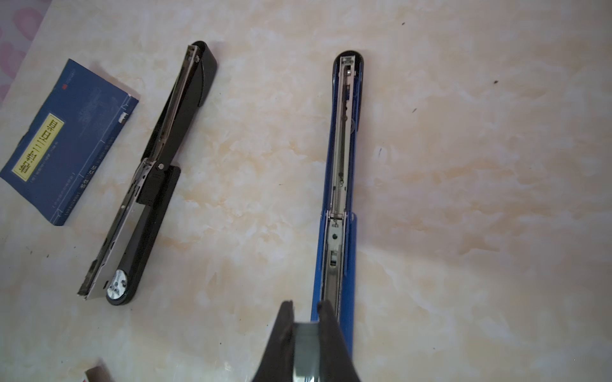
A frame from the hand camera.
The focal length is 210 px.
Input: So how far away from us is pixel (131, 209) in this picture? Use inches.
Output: roughly 8.7 inches
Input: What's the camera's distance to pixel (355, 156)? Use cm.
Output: roughly 20.4 centimetres
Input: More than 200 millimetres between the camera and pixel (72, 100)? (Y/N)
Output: Y
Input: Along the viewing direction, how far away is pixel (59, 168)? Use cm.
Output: roughly 28.7 centimetres
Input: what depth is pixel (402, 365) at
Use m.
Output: roughly 0.163 metres
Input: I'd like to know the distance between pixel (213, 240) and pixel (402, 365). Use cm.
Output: roughly 19.6 centimetres
